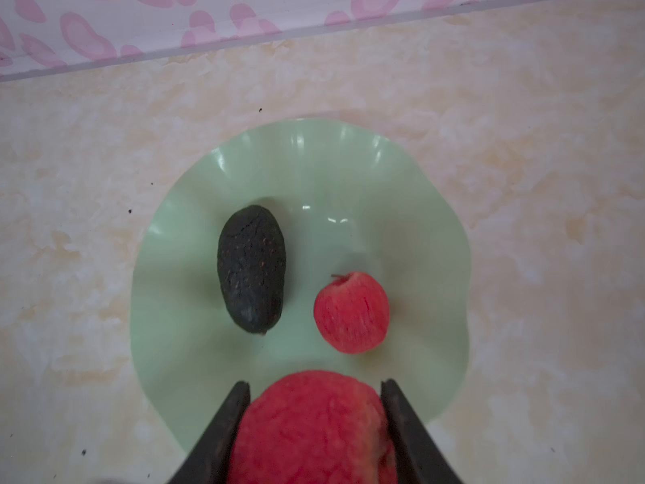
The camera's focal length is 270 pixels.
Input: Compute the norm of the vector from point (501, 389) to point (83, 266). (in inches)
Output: approx 15.0 inches
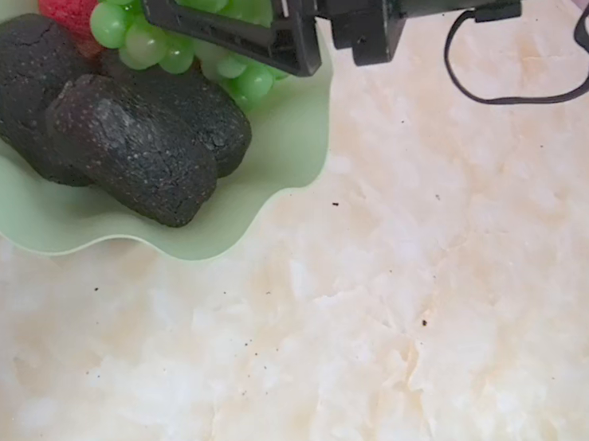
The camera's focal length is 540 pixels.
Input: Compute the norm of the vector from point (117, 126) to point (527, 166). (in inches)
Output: approx 13.3 inches
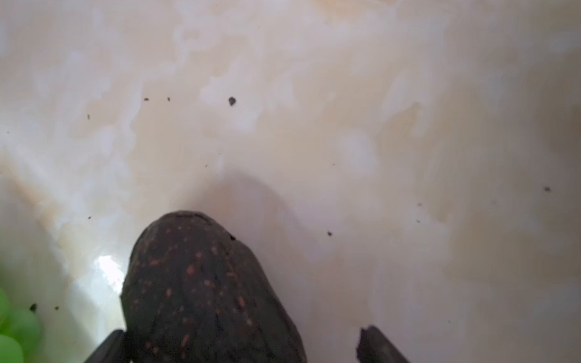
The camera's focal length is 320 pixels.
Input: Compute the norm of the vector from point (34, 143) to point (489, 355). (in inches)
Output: approx 7.5 inches
